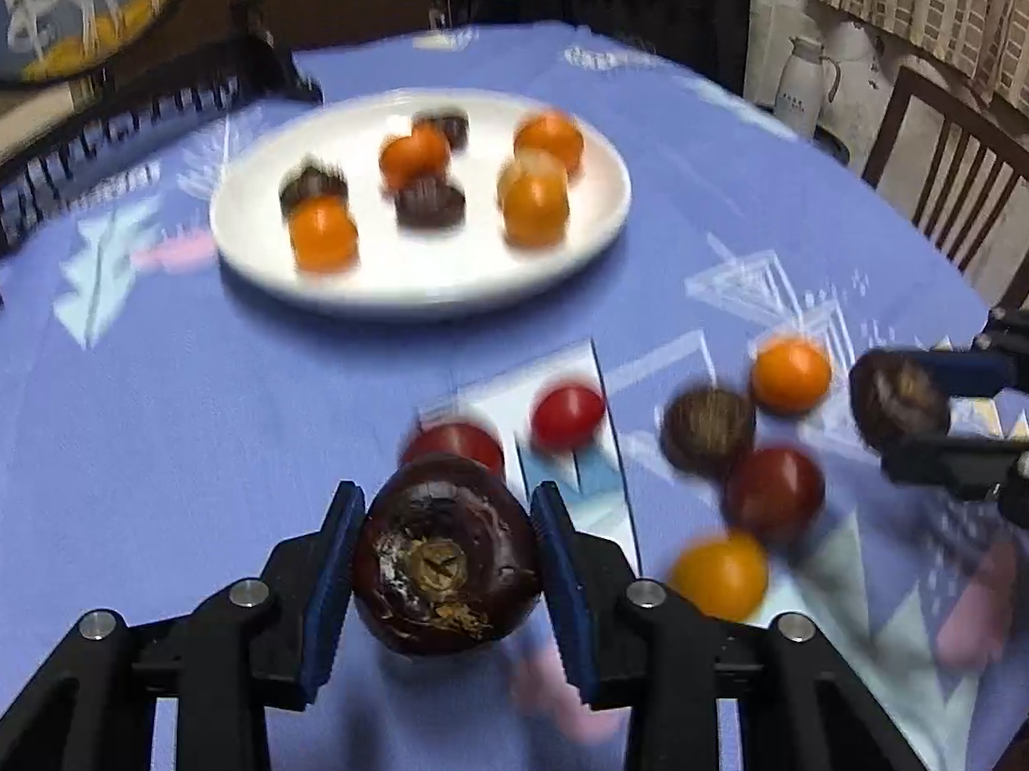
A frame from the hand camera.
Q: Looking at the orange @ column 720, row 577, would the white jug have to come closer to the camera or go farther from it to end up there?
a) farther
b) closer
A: b
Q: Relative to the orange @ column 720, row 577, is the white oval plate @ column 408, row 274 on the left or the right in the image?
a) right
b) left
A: b
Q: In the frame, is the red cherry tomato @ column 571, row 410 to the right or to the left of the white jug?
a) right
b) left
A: b
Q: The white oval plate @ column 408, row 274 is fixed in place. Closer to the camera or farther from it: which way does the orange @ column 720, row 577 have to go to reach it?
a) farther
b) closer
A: a
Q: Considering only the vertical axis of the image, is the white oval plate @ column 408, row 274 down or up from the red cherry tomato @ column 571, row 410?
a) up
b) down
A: a
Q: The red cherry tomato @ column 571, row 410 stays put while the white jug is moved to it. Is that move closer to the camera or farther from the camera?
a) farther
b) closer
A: b
